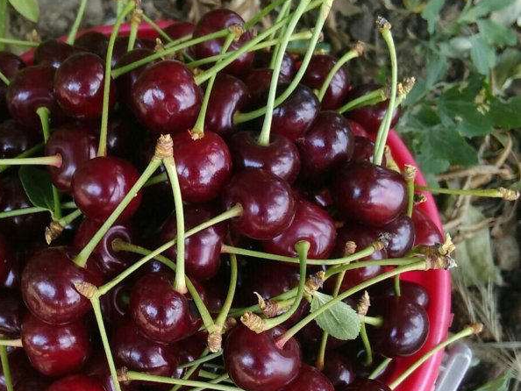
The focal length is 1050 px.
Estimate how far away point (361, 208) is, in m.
0.324
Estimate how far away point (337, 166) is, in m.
0.337
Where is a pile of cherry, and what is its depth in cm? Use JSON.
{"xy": [153, 299], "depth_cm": 29.9}
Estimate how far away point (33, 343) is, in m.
0.308
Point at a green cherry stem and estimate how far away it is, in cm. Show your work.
Pixel: (110, 77)
Opposite edges: (97, 154), (129, 2)
Size in the image = sqrt((129 - 97)^2 + (154 - 2)^2) = 155 px
Real size ≈ 4.7 cm
Depth = focal length * real size / size in the image = 1050 * 4.7 / 155 = 31.8 cm
